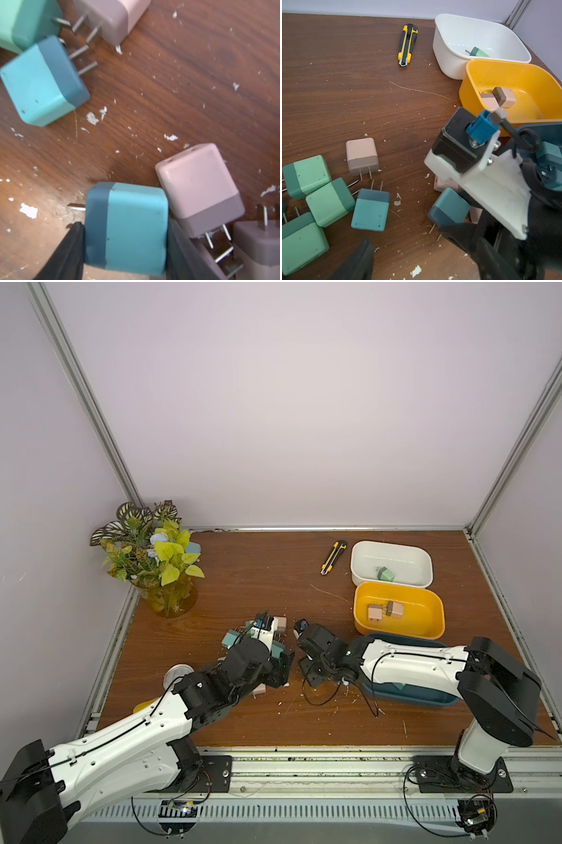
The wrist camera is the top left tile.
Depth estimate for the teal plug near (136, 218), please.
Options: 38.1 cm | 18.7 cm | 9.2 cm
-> 9.2 cm
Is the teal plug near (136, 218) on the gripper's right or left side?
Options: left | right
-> right
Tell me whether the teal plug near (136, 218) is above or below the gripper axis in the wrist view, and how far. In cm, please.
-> up by 0.9 cm
